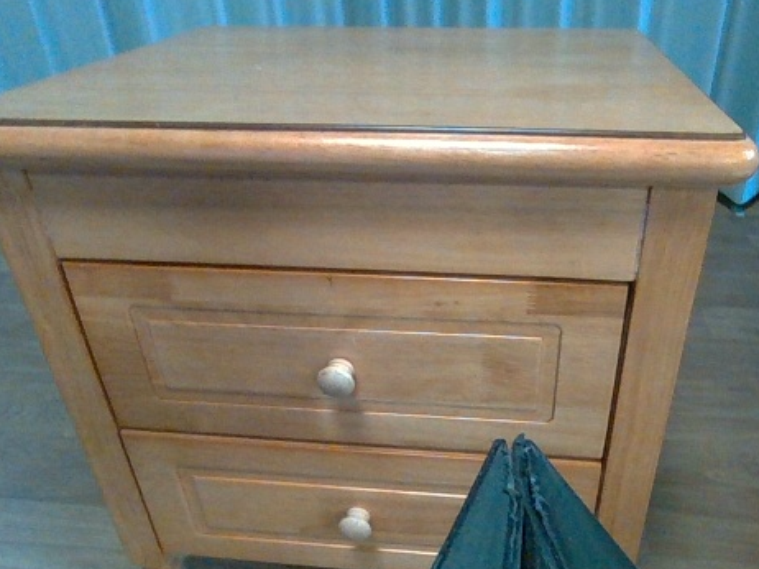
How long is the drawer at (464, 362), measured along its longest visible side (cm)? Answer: 36.4 cm
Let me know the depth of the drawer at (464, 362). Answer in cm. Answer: 43.4 cm
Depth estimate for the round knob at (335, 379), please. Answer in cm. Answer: 43.0 cm
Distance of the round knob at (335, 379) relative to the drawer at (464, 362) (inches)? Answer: 3.3 in
